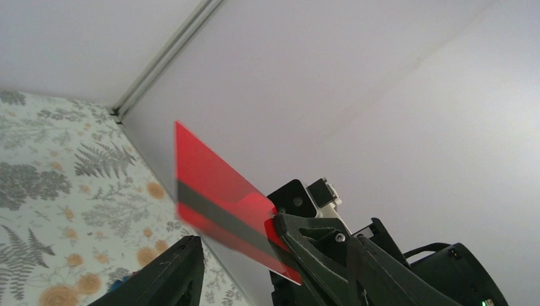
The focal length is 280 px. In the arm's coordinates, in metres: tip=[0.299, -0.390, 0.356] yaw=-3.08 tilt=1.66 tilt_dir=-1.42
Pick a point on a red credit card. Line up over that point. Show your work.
Red credit card: pixel (225, 208)
Where the gripper would land: below the picture
Gap right in the picture: about -0.019 m
Gap up in the picture: about 0.019 m
Picture right, in the arm's axes = (cos(yaw), sin(yaw)) = (cos(-3.08), sin(-3.08)) = (-0.998, -0.062)
Picture up, in the arm's axes = (-sin(yaw), cos(yaw)) = (0.062, -0.998)
Move = gap right * picture right + gap up * picture up = -0.019 * (-0.998, -0.062) + 0.019 * (0.062, -0.998) = (0.020, -0.018) m
New position = tip + move = (0.299, -0.390) + (0.020, -0.018) = (0.319, -0.408) m
Distance to move = sqrt(0.020^2 + (-0.018)^2) = 0.027 m
Lined up before the move (within 0.02 m)? 0.027 >= 0.02, so no
